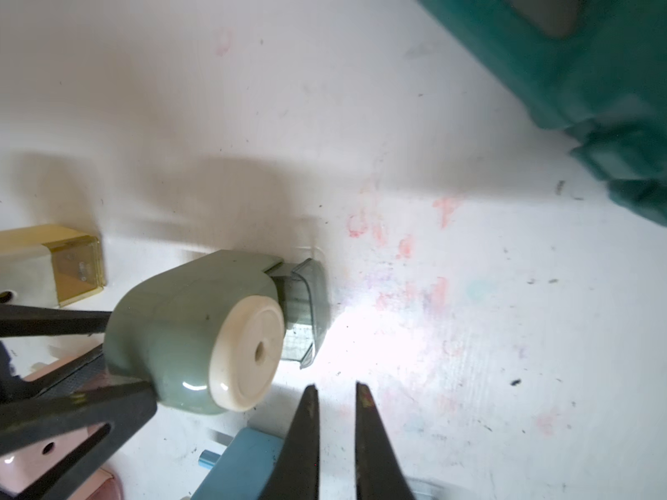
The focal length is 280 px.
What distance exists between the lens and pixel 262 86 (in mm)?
157

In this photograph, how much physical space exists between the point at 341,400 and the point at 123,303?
0.471 ft

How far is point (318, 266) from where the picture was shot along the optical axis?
17.5cm

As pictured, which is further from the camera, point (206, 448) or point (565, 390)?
point (206, 448)

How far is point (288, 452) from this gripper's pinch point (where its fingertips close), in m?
0.030

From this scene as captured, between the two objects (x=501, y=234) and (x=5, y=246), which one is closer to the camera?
(x=501, y=234)

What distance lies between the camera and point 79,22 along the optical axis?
17.9cm

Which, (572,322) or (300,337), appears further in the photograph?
(300,337)

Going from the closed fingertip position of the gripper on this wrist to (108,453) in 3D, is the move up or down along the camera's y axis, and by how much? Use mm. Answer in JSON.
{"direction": "down", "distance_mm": 28}

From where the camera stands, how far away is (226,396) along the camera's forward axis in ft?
0.388

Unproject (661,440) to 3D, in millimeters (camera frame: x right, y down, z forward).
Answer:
(170, 92, 146)

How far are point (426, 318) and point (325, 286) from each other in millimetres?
63

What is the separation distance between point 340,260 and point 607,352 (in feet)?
0.473

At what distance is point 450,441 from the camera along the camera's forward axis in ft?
0.591

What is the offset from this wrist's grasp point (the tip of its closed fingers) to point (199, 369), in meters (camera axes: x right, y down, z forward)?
(-0.056, -0.004, 0.020)

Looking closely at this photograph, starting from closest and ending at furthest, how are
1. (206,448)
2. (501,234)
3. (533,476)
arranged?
(501,234), (533,476), (206,448)

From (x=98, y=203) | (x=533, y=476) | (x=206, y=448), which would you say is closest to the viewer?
(x=533, y=476)

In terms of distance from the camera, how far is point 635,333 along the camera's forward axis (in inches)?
5.39

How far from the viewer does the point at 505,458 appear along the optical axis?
173mm

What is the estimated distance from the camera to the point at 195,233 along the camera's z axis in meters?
0.194

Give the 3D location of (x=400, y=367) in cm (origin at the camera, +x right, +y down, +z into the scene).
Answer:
(4.2, 6.9, 17.7)

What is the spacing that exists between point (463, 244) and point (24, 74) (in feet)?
1.051

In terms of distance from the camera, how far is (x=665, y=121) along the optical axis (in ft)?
0.250

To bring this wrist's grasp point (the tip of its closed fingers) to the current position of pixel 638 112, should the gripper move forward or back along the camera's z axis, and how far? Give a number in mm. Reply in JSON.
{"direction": "back", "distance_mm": 17}

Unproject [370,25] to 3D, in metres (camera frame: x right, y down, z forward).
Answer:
(0.018, -0.102, 0.135)

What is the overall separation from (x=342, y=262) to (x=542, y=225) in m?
0.103

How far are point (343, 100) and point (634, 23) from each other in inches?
4.19
